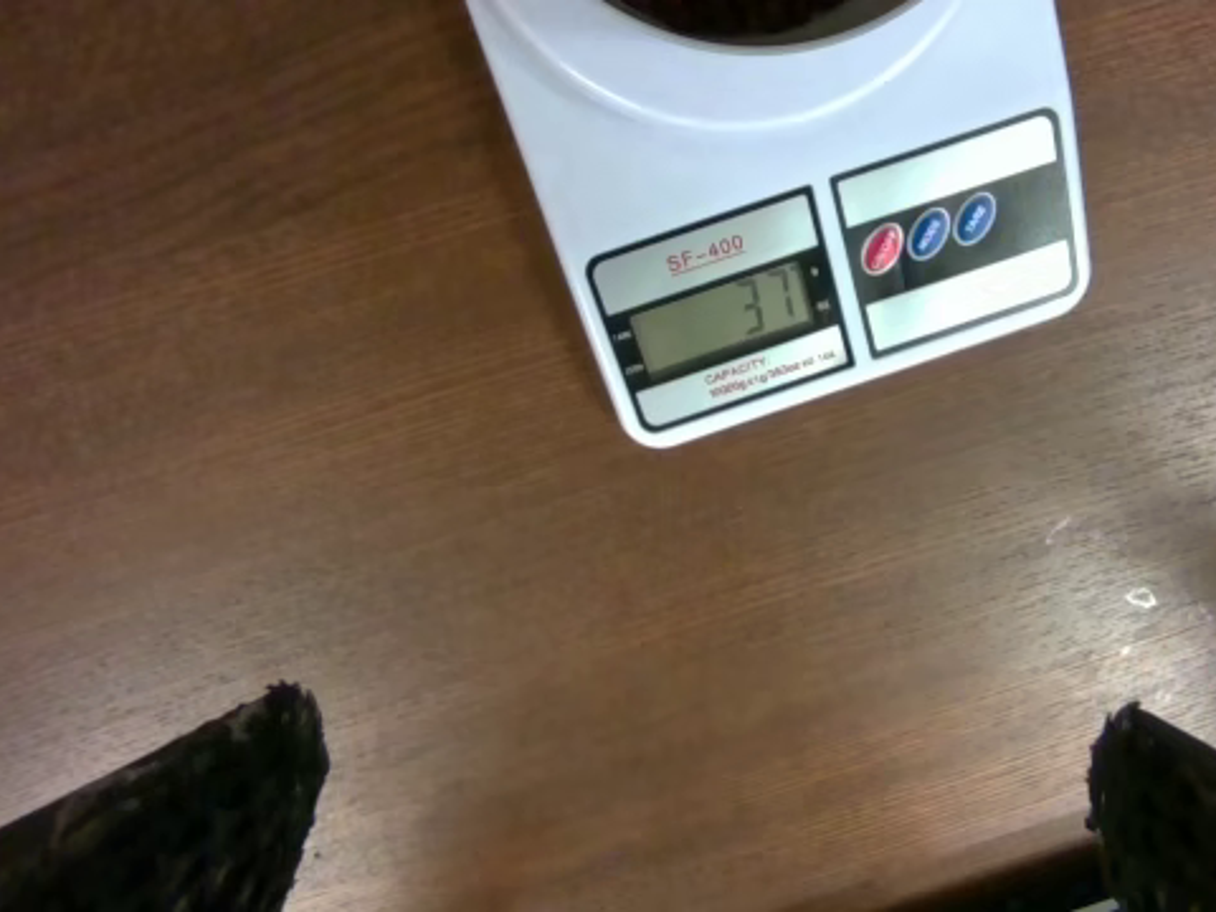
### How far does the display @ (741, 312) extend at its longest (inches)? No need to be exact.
2

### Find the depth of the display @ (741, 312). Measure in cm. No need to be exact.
24

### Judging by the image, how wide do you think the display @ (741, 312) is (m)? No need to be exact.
0.02

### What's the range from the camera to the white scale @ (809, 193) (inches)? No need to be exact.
9

